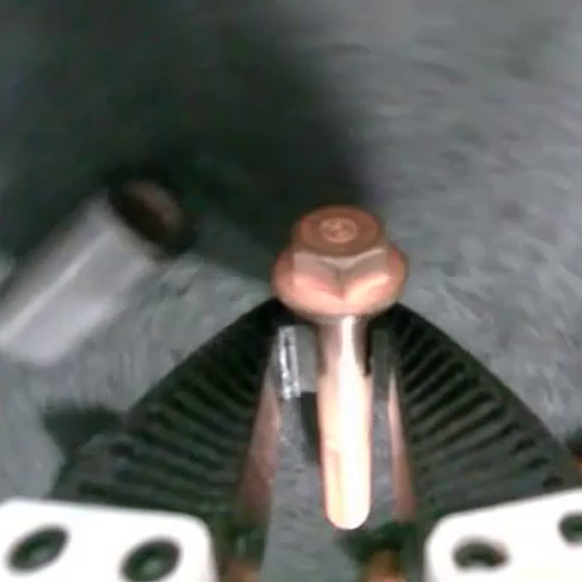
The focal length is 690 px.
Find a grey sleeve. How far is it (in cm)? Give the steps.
Location: (68, 277)
Edges: (50, 234), (123, 310)
Size in pixels = sqrt((123 - 50)^2 + (310 - 234)^2) = 105 px
True size: about 1.8 cm
Depth = focal length * true size / size in pixels = 690 * 1.8 / 105 = 11.8 cm
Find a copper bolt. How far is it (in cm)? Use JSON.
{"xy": [337, 263], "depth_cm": 10.6}
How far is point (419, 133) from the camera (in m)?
0.106
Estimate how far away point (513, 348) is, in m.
0.128
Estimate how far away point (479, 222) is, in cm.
11.4
